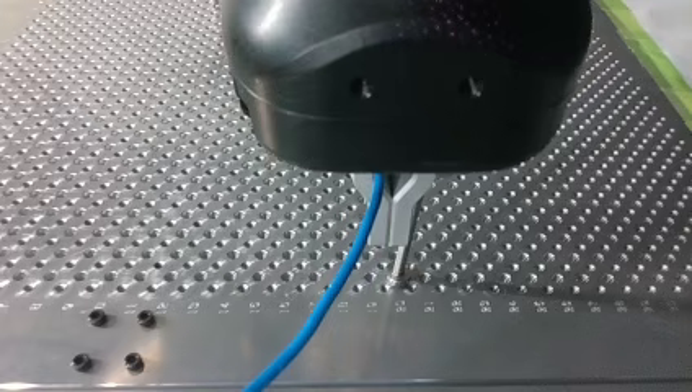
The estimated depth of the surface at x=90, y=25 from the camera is 59 centimeters.
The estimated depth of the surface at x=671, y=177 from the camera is 46 centimeters.
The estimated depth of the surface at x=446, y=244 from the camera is 38 centimeters.
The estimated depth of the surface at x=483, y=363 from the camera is 32 centimeters.
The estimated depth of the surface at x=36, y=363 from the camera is 30 centimeters.
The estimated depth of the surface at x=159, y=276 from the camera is 35 centimeters.
